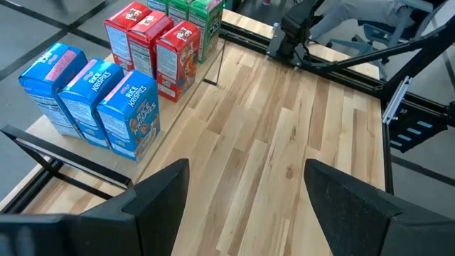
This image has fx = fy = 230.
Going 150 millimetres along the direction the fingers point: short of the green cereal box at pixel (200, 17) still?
yes
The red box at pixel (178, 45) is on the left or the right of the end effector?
left
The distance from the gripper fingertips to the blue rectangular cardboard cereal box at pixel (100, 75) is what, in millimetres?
262
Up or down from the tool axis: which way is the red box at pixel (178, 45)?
up
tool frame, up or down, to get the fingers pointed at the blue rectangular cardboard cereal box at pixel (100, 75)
up
